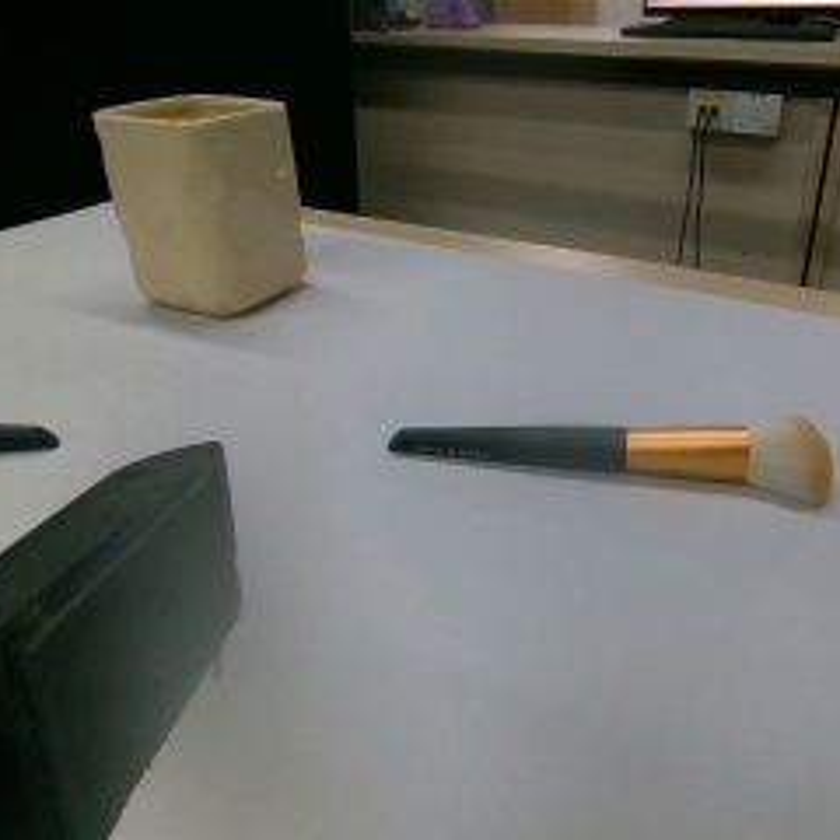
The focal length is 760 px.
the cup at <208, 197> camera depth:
40 cm.
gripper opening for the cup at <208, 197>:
10 cm.
